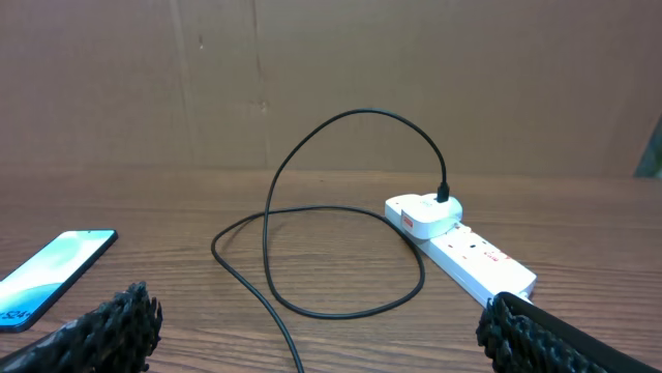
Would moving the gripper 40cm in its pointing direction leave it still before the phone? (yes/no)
No
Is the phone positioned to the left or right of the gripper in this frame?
Left
